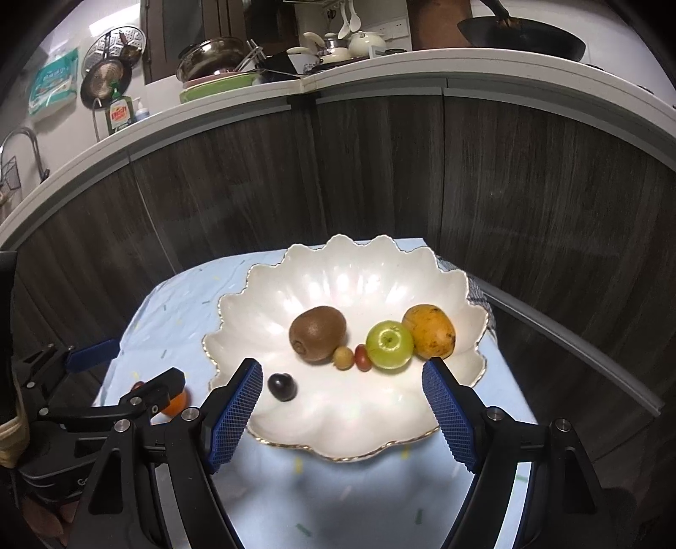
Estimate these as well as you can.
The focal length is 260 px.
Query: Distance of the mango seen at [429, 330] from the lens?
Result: ~9.6 in
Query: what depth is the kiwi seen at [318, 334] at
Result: ~10.0 in
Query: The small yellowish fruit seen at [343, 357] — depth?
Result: ~10.2 in
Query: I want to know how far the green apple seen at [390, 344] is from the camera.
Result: ~9.4 in
